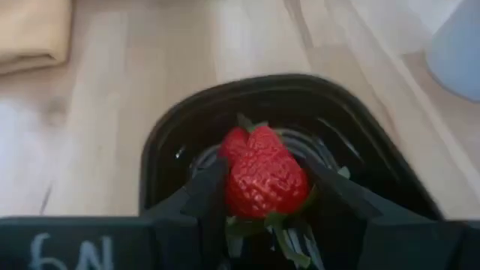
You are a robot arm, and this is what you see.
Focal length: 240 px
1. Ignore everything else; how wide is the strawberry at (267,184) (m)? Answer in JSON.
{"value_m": 0.033}
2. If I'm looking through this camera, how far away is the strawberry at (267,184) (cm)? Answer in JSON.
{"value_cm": 8.8}
